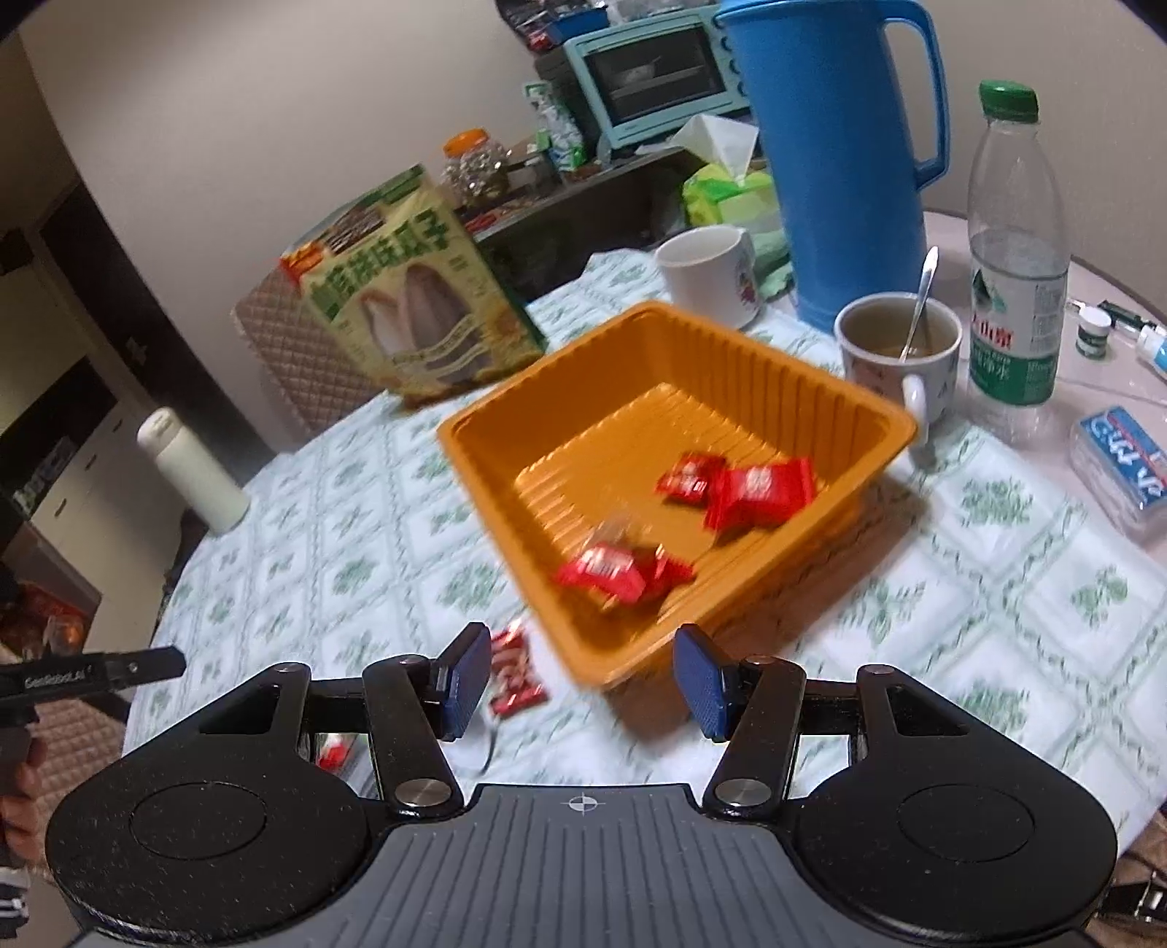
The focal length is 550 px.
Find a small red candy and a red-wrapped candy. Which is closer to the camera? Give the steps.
Small red candy: at (686, 485), depth ≈ 34.3 cm
Red-wrapped candy: at (764, 495), depth ≈ 30.1 cm
Compare the depths: 30.1 < 34.3
Closer: red-wrapped candy
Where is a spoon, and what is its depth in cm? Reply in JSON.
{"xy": [933, 254], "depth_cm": 29.0}
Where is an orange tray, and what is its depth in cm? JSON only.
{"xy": [569, 445], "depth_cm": 44.4}
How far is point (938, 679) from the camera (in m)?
0.211
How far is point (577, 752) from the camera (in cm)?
26.4
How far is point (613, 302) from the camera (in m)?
0.610
